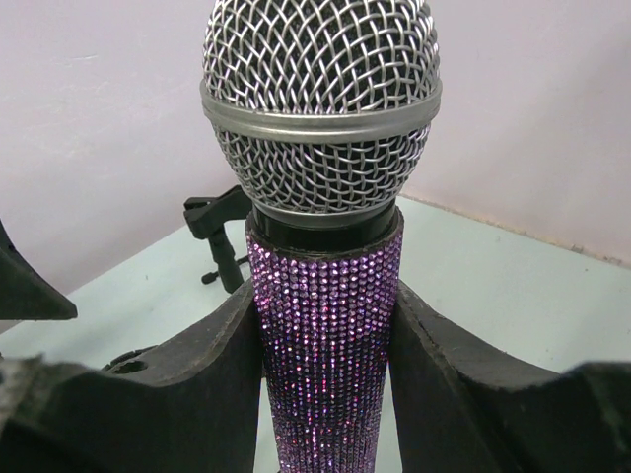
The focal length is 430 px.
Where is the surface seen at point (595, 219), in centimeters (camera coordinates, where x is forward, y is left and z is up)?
(59.0, -40.1, 2.5)

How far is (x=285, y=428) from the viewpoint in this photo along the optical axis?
0.439 feet

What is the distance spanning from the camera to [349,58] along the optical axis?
73mm

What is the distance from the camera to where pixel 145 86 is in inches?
30.88

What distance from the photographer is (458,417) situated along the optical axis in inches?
2.59

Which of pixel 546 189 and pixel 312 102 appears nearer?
pixel 312 102

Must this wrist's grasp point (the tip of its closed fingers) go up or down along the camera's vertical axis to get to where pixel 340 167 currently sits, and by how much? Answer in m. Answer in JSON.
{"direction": "up", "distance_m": 0.031}

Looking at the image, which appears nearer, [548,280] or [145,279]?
[548,280]

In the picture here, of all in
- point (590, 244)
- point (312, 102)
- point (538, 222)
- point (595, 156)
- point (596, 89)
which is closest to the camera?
point (312, 102)

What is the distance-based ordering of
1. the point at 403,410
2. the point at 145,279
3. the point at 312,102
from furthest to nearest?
the point at 145,279 → the point at 403,410 → the point at 312,102

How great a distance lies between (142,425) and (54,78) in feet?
2.602

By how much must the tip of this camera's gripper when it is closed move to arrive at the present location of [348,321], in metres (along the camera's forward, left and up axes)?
(-0.044, -0.004, -0.003)

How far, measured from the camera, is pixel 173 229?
918mm

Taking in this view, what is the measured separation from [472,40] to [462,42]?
16 mm

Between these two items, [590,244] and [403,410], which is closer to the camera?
[403,410]

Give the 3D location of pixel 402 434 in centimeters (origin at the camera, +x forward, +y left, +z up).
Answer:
(11.4, -2.4, -5.4)

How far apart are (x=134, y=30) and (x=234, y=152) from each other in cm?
79.2

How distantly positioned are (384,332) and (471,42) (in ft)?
1.959

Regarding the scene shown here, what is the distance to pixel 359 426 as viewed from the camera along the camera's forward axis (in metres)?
0.130

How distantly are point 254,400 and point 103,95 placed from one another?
2.526ft

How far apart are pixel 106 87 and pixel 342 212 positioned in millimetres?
787

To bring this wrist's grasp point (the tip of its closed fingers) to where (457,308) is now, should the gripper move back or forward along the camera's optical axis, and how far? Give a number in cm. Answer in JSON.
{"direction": "forward", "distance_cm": 41.6}

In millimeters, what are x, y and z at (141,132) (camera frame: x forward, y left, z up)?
(806, 327, 196)

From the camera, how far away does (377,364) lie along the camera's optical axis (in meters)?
0.121

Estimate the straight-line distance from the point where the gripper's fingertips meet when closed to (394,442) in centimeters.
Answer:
35.7

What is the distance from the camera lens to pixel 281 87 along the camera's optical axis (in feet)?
0.247

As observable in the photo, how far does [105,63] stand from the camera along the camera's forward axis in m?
0.726
